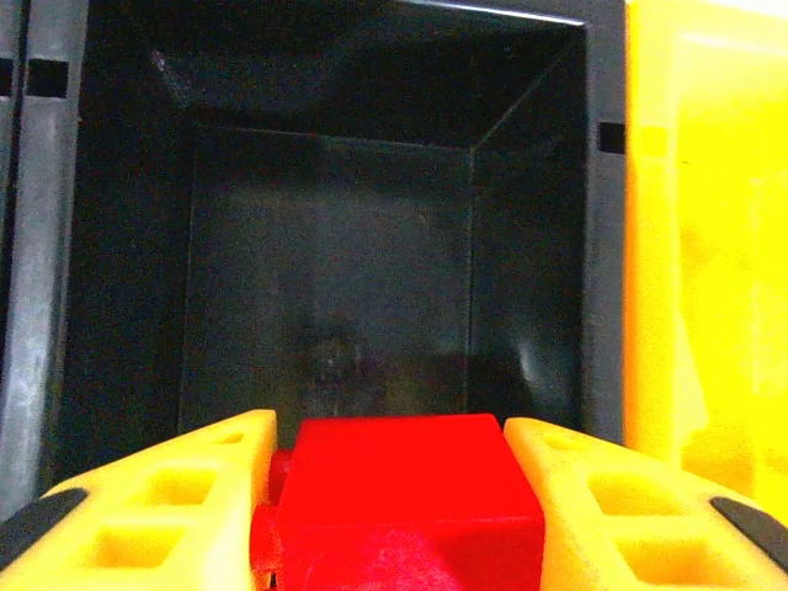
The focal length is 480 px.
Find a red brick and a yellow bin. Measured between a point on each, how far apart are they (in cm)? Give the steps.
Red brick: pixel (406, 517), depth ≈ 6.5 cm
Yellow bin: pixel (702, 246), depth ≈ 19.2 cm
Difference across the image ≈ 13.2 cm
Depth difference = 19.2 - 6.5 = 12.7 cm
Straight-line distance = √(difference across the image² + depth difference²) = √(13.2² + 12.7²) = 18.3 cm
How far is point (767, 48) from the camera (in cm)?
11.3
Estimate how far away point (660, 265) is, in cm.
10.3
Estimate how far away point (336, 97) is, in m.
0.142
